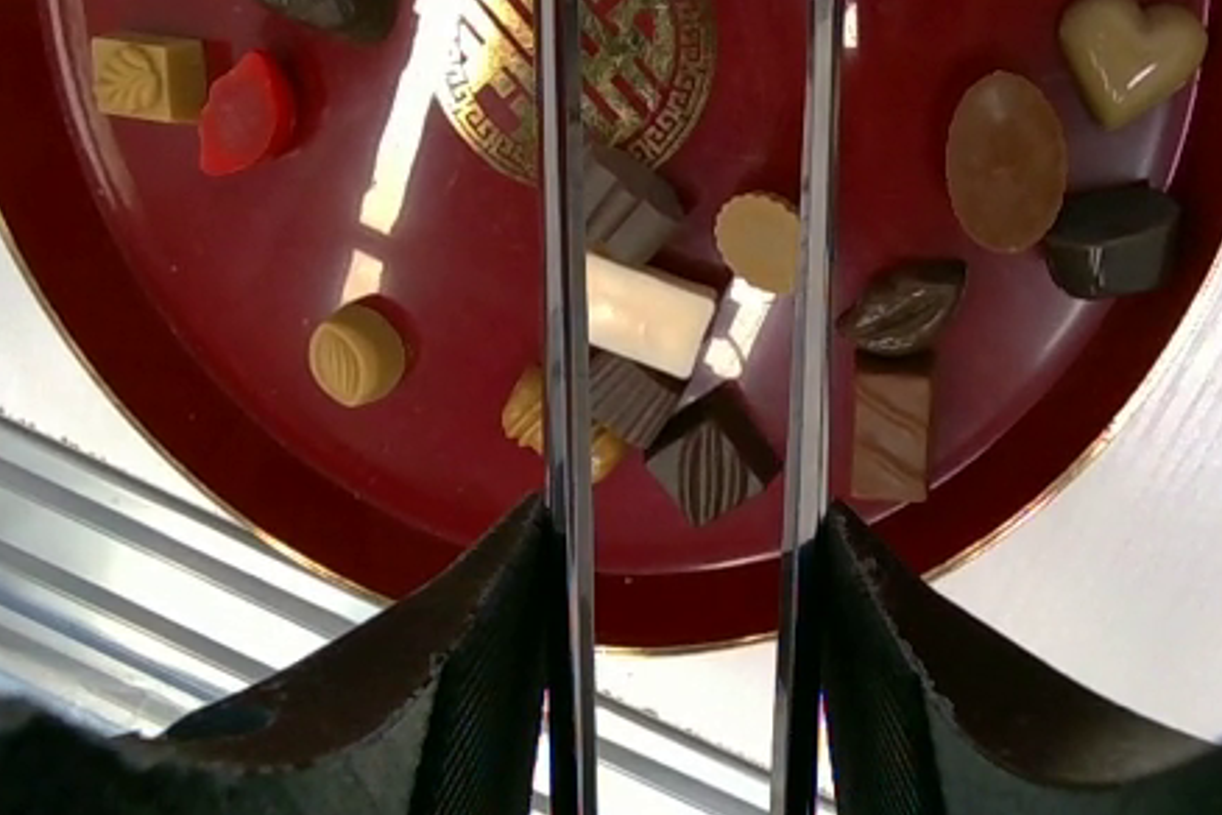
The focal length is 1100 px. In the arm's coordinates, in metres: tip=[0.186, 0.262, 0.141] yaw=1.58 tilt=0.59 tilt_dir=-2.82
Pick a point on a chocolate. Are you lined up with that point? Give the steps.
Chocolate: at (908, 302)
Spot straight below the gripper: (796, 310)
Offset right in the image: about 0.027 m
Offset up in the image: about 0.005 m
Image right, in the arm's axes = (cos(yaw), sin(yaw)) = (cos(1.58), sin(1.58)) = (-0.009, 1.000)
Image up, in the arm's axes = (-sin(yaw), cos(yaw)) = (-1.000, -0.009)
Move = offset right * image right + offset up * image up = 0.027 * (-0.009, 1.000) + 0.005 * (-1.000, -0.009) = (-0.005, 0.027) m
New position = tip + move = (0.186, 0.262) + (-0.005, 0.027) = (0.181, 0.289) m
Distance to move = sqrt((-0.005)^2 + 0.027^2) = 0.027 m
Lined up (within 0.02 m)? 0.027 >= 0.02, so no
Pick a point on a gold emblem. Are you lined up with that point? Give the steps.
Gold emblem: at (648, 18)
Spot straight below the gripper: (796, 310)
Offset right in the image: about -0.035 m
Offset up in the image: about 0.066 m
Image right, in the arm's axes = (cos(yaw), sin(yaw)) = (cos(1.58), sin(1.58)) = (-0.009, 1.000)
Image up, in the arm's axes = (-sin(yaw), cos(yaw)) = (-1.000, -0.009)
Move = offset right * image right + offset up * image up = -0.035 * (-0.009, 1.000) + 0.066 * (-1.000, -0.009) = (-0.066, -0.036) m
New position = tip + move = (0.186, 0.262) + (-0.066, -0.036) = (0.120, 0.226) m
Distance to move = sqrt((-0.066)^2 + (-0.036)^2) = 0.075 m
Lined up (within 0.02 m)? 0.075 >= 0.02, so no
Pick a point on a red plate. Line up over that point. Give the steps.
Red plate: at (188, 283)
Spot straight below the gripper: (796, 310)
Offset right in the image: about -0.164 m
Offset up in the image: about -0.001 m
Image right, in the arm's axes = (cos(yaw), sin(yaw)) = (cos(1.58), sin(1.58)) = (-0.009, 1.000)
Image up, in the arm's axes = (-sin(yaw), cos(yaw)) = (-1.000, -0.009)
Move = offset right * image right + offset up * image up = -0.164 * (-0.009, 1.000) + (-0.001) * (-1.000, -0.009) = (0.002, -0.164) m
New position = tip + move = (0.186, 0.262) + (0.002, -0.164) = (0.188, 0.098) m
Distance to move = sqrt(0.002^2 + (-0.164)^2) = 0.164 m
Lined up to begin with (within 0.02 m)? 0.164 >= 0.02, so no
